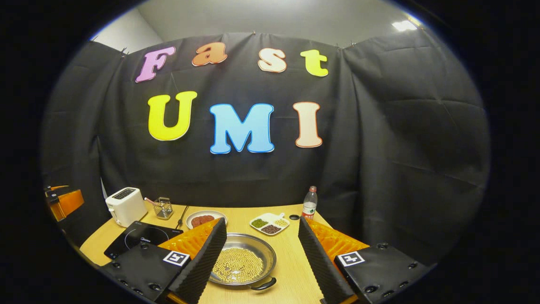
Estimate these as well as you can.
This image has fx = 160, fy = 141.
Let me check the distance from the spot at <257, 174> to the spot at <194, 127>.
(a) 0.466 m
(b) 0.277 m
a
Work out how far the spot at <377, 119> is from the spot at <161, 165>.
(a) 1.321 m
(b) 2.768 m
a
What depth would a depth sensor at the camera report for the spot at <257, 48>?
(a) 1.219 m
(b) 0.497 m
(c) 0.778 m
c
